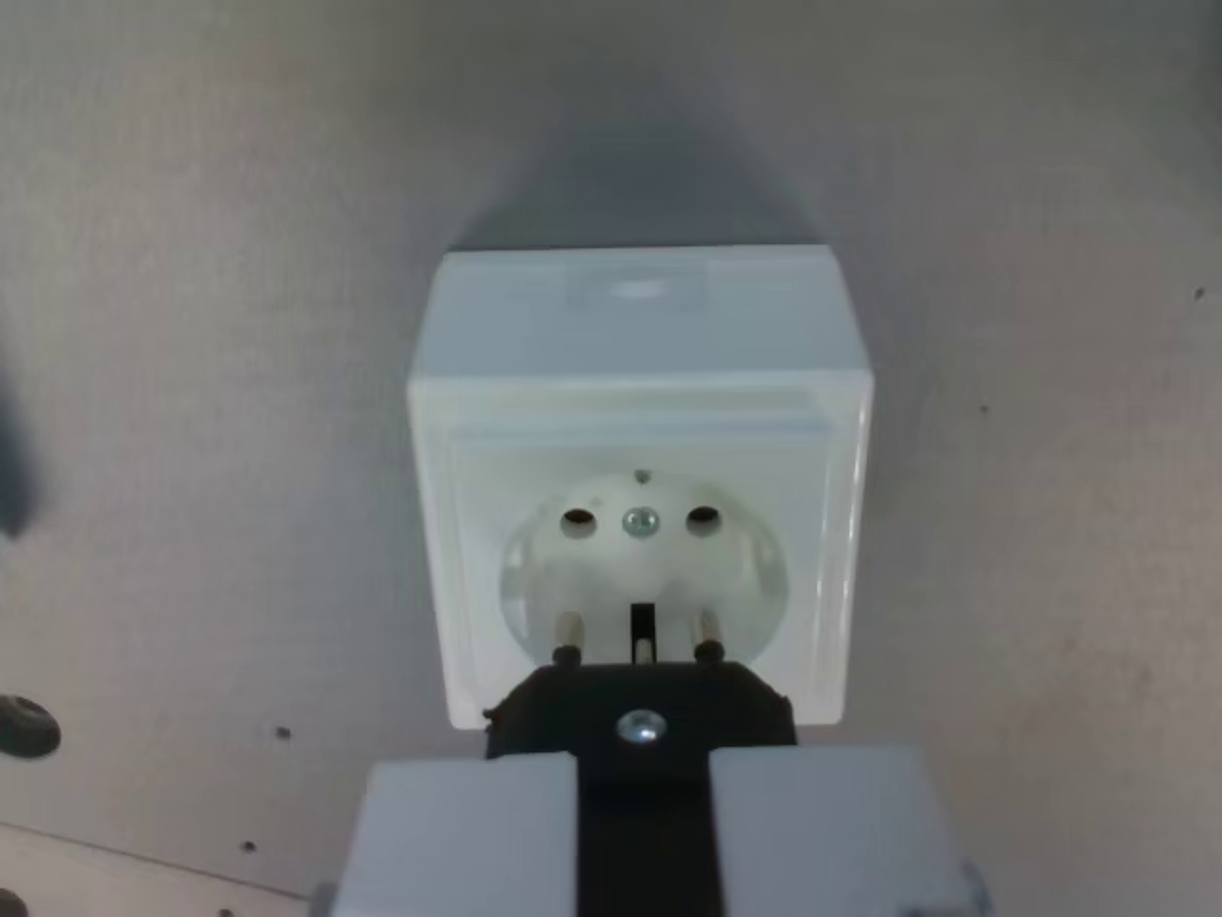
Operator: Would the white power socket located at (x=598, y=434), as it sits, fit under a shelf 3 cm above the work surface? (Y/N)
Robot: N
